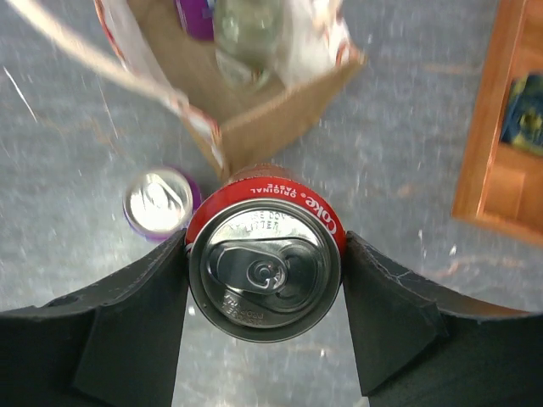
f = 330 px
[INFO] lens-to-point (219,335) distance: 371mm.
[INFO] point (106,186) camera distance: 371mm.
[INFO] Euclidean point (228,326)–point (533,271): 466mm.
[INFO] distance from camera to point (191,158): 384mm.
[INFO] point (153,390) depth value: 94mm.
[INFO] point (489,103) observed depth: 406mm.
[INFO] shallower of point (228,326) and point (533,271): Point (228,326).
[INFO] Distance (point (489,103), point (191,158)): 371mm.
